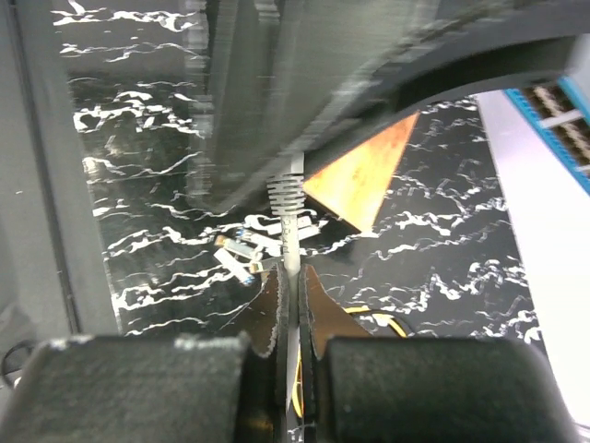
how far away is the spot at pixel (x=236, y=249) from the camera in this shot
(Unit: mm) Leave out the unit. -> 457
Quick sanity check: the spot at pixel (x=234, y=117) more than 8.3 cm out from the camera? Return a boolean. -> True
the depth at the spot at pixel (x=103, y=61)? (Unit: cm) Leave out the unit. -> 42.9
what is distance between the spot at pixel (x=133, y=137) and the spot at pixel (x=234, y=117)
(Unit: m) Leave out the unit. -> 0.372
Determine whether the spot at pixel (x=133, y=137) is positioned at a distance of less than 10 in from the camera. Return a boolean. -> False
